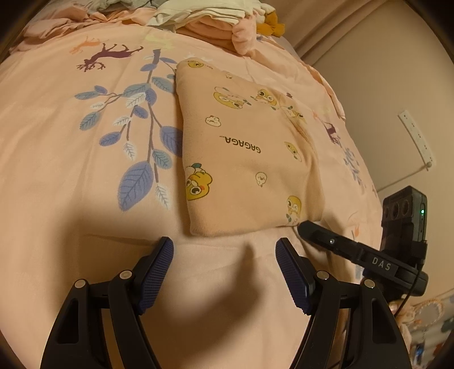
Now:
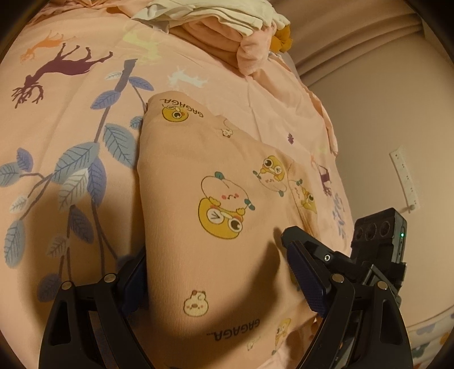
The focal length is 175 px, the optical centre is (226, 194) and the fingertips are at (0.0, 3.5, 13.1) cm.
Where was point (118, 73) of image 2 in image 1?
[151, 56]
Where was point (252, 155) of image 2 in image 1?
[248, 88]
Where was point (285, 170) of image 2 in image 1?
[276, 99]
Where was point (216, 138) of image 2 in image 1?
[221, 77]
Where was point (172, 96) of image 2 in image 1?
[192, 59]
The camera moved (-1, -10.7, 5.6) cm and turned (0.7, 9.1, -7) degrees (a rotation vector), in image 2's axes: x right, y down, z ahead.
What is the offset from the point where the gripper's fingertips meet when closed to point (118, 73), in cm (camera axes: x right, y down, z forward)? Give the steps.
In image 1: (151, 56)
Lens distortion: too large to triangulate
Estimated depth ≈ 12.2 cm
Right of the camera ≈ -11.1 cm
Down from the camera ≈ -12.4 cm
Offset = (right, down, depth) - fingertips = (-11.1, -12.4, 12.2) - (0.0, 3.5, 13.1) = (-11.1, -15.9, -0.9) cm
Between the fingers? no
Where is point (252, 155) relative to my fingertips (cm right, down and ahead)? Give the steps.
In image 1: (248, 88)
Lens distortion: too large to triangulate
Estimated depth ≈ 16.1 cm
Right of the camera ≈ 2.5 cm
Down from the camera ≈ -3.7 cm
Offset = (right, down, depth) - fingertips = (2.5, -3.7, 16.1) - (0.0, 3.5, 13.1) = (2.5, -7.2, 3.0) cm
Between the fingers? no
